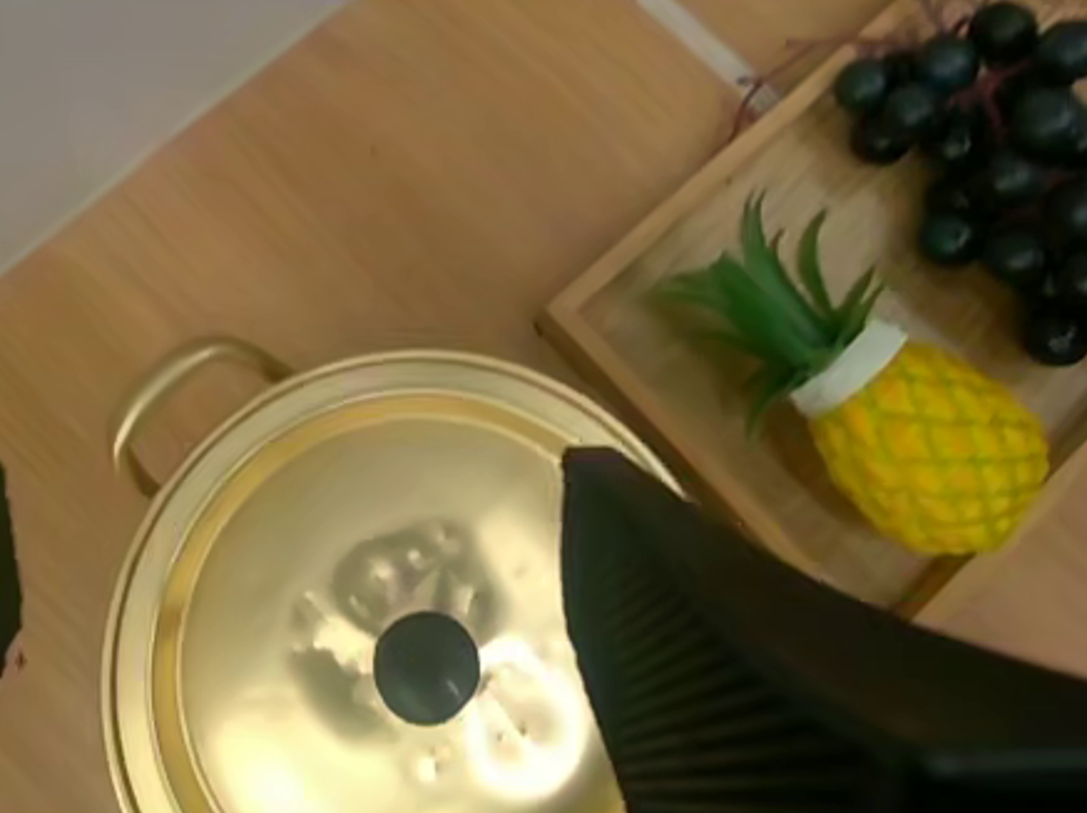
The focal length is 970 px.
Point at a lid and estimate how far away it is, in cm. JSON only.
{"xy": [342, 682], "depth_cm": 25.3}
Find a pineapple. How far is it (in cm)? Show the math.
Location: (926, 443)
Opposite edges: (720, 257), (1007, 533)
Size in the image = √((1007 - 720)² + (533 - 257)²) = 398 px
Real size ≈ 11.4 cm
Depth = focal length × real size / size in the image = 970 × 11.4 / 398 = 27.8 cm
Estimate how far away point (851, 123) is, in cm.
36.4
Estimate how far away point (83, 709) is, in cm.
32.0
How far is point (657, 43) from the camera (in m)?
0.384
